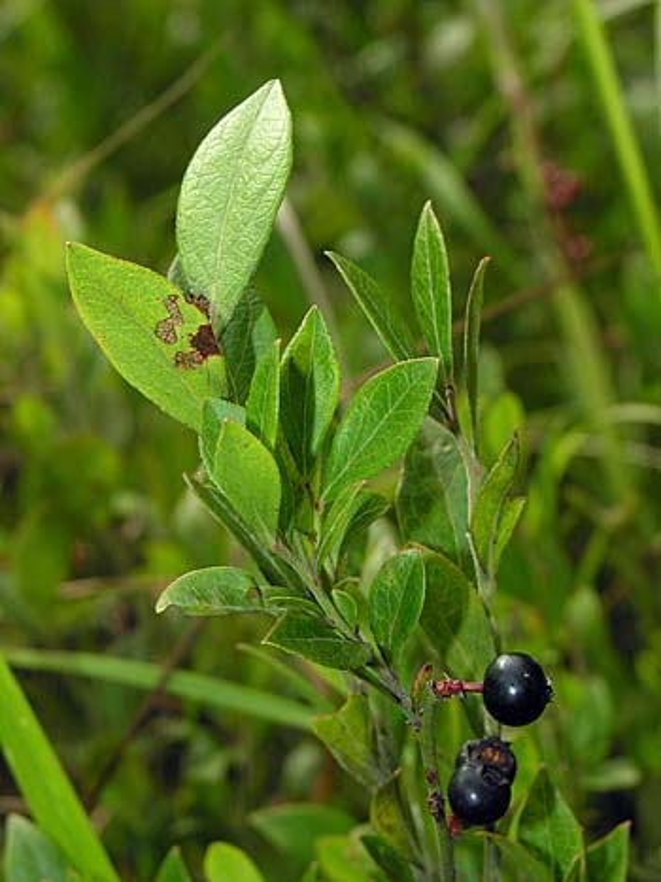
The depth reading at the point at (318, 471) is 251mm.
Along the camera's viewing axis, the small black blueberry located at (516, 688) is 241mm out.
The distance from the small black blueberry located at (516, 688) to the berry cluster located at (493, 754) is 11mm.
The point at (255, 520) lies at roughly 238mm from the camera.
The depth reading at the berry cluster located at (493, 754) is 248mm.
